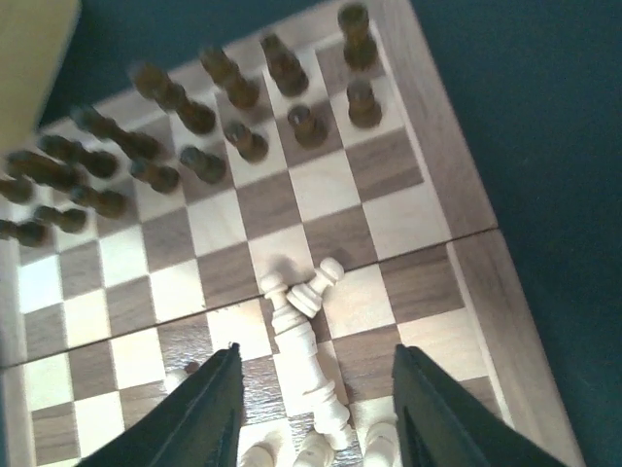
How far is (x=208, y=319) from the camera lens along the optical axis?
196 mm

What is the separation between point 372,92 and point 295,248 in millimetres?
80

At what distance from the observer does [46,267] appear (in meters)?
0.23

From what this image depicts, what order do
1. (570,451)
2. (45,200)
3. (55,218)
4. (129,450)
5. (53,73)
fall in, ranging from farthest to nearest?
(53,73) → (45,200) → (55,218) → (570,451) → (129,450)

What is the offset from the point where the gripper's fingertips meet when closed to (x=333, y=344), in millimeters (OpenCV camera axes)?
(10, 18, 82)

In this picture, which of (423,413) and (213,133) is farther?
(213,133)

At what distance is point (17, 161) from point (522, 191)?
10.35 inches

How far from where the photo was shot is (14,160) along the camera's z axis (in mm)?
201

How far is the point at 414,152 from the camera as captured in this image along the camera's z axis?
180 millimetres

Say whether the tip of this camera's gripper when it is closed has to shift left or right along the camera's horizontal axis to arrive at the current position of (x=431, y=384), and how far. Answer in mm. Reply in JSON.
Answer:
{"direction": "right", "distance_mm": 20}

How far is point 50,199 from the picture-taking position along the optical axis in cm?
23.8

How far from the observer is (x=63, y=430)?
0.690 ft

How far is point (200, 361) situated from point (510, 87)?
0.703 feet

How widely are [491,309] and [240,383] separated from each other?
11.7cm

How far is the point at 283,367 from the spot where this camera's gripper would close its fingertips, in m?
0.09

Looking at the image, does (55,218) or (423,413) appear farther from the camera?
(55,218)

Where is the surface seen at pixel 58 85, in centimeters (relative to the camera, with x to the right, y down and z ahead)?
(-18.8, -11.3, 28.5)

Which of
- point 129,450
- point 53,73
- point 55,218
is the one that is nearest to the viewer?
point 129,450

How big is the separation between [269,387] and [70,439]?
4.83 inches

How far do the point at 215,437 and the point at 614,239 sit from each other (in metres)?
0.19

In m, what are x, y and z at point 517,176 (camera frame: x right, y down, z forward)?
(0.106, -0.029, 0.189)

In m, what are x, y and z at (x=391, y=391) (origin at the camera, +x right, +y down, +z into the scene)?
(0.037, 0.070, 0.168)

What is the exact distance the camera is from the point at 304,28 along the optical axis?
0.21 m

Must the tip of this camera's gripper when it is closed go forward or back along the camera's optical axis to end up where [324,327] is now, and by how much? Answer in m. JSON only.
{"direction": "forward", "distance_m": 0.084}

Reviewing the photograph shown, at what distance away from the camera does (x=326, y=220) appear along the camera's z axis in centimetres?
18.7

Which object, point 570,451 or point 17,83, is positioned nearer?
point 570,451

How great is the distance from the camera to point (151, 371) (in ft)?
0.66
